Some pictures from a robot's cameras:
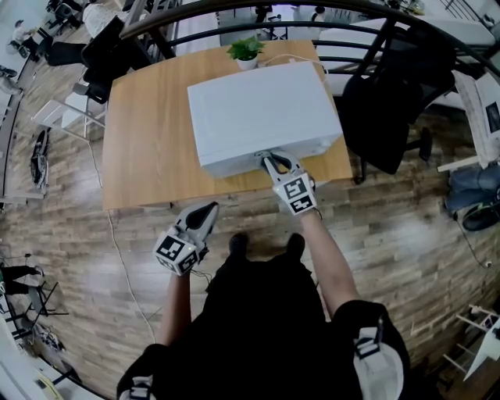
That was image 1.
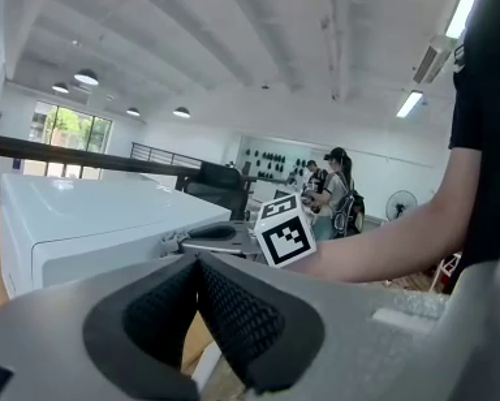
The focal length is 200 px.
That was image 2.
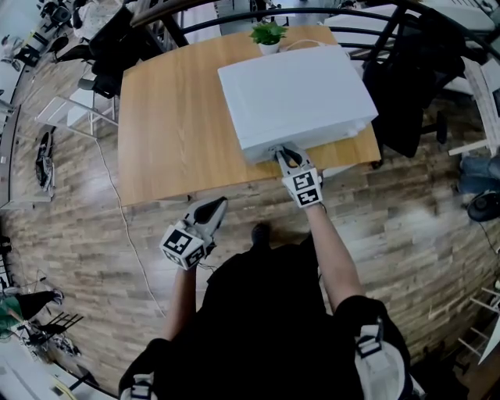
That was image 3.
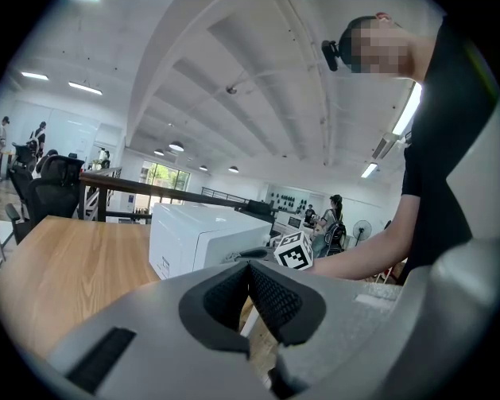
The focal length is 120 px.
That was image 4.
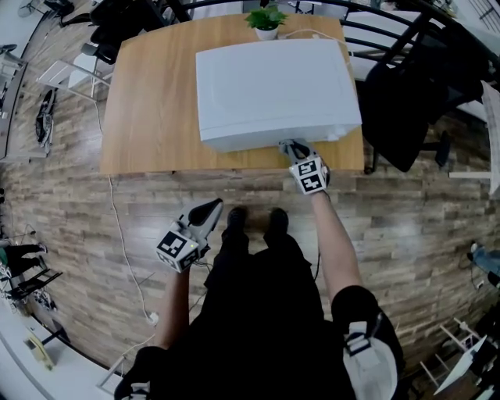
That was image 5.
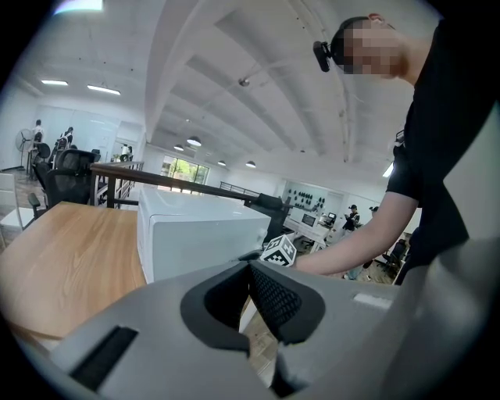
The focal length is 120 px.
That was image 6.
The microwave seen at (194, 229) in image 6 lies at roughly 24 centimetres from the camera.
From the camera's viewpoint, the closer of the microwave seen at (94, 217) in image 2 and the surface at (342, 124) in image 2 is the microwave seen at (94, 217) in image 2.
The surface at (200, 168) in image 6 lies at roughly 624 centimetres from the camera.
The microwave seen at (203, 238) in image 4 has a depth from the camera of 23 centimetres.
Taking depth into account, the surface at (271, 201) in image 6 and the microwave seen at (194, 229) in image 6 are 134 centimetres apart.
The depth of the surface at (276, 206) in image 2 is 30 centimetres.
